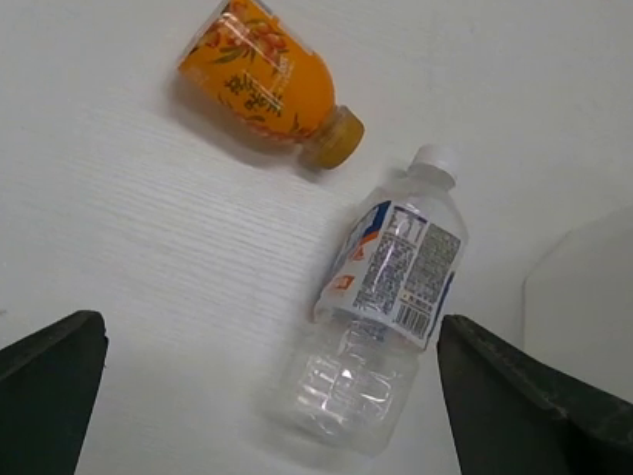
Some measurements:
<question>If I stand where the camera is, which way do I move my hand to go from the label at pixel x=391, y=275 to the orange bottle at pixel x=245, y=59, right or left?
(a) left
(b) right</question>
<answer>(a)</answer>
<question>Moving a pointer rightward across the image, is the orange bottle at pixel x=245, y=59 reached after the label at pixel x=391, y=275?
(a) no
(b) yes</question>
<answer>(a)</answer>
